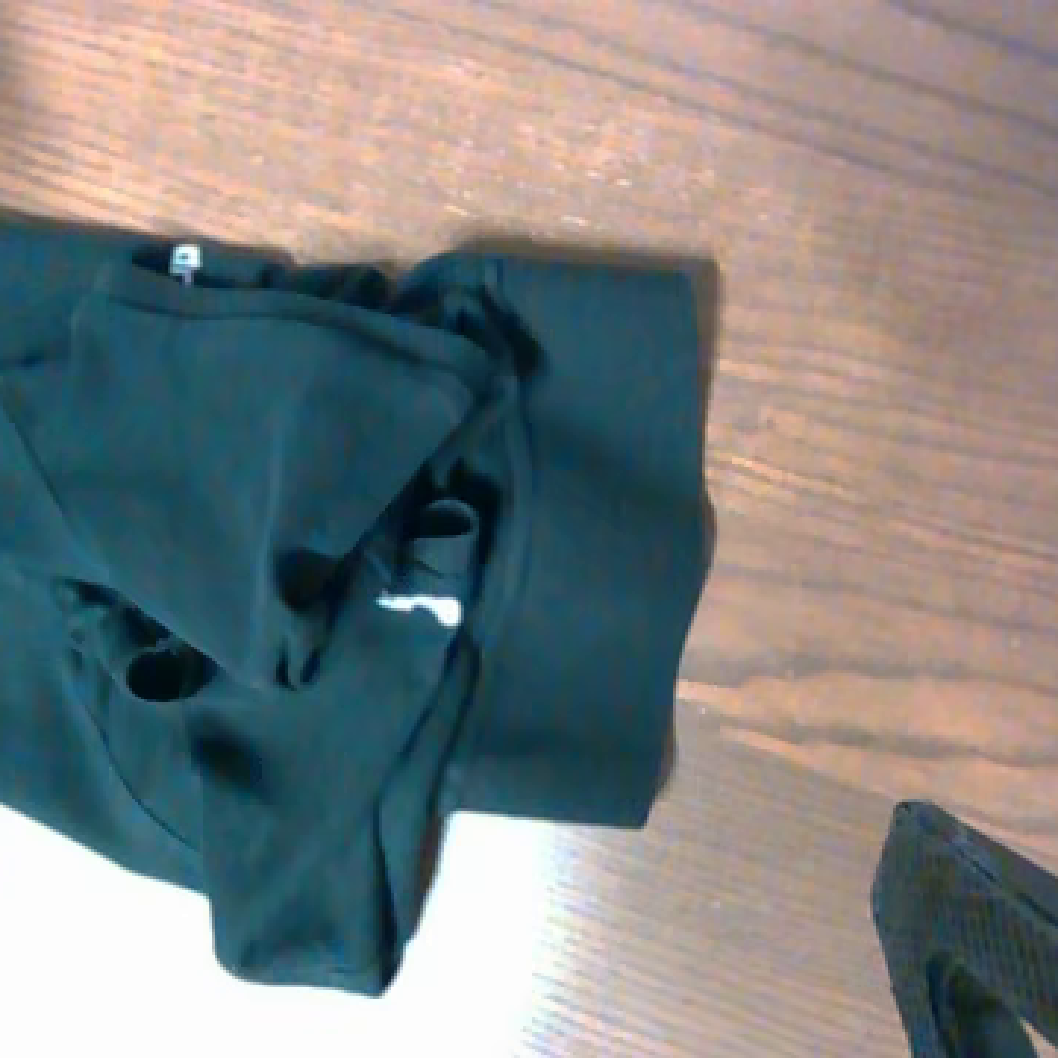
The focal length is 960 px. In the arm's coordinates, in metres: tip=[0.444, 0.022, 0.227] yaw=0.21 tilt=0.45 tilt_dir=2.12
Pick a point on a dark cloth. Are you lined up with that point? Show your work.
Dark cloth: pixel (218, 548)
Going straight down, the gripper lands at: (540, 628)
Gap right in the image ~ -0.096 m
Gap up in the image ~ 0.027 m
Image right, in the arm's axes = (cos(yaw), sin(yaw)) = (cos(0.21), sin(0.21)) = (0.978, 0.208)
Image up, in the arm's axes = (-sin(yaw), cos(yaw)) = (-0.208, 0.978)
Move = gap right * image right + gap up * image up = -0.096 * (0.978, 0.208) + 0.027 * (-0.208, 0.978) = (-0.100, 0.006) m
Goal = tip + move = (0.444, 0.022) + (-0.100, 0.006) = (0.344, 0.028) m
Distance to move = sqrt((-0.100)**2 + 0.006**2) = 0.100 m
Lined up (within 0.02 m)? 0.100 >= 0.02, so no
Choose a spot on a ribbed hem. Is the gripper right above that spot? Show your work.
Ribbed hem: pixel (571, 709)
Going straight down, the gripper lands at: (540, 628)
Gap right in the image ~ 0.011 m
Gap up in the image ~ -0.027 m
Image right, in the arm's axes = (cos(yaw), sin(yaw)) = (cos(0.21), sin(0.21)) = (0.978, 0.208)
Image up, in the arm's axes = (-sin(yaw), cos(yaw)) = (-0.208, 0.978)
Move = gap right * image right + gap up * image up = 0.011 * (0.978, 0.208) + (-0.027) * (-0.208, 0.978) = (0.016, -0.024) m
Goal = tip + move = (0.444, 0.022) + (0.016, -0.024) = (0.460, -0.002) m
Distance to move = sqrt(0.016**2 + (-0.024)**2) = 0.029 m
Lined up (within 0.02 m)? 0.029 >= 0.02, so no
